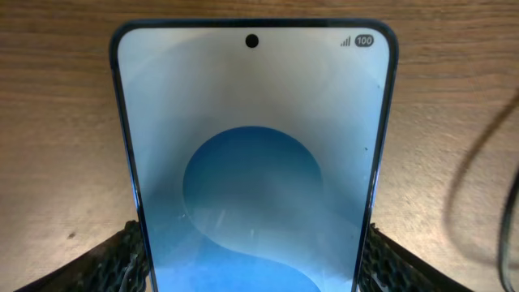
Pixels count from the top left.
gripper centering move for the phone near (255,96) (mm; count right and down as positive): [+0, -53]
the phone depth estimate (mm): 70
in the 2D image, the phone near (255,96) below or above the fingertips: above
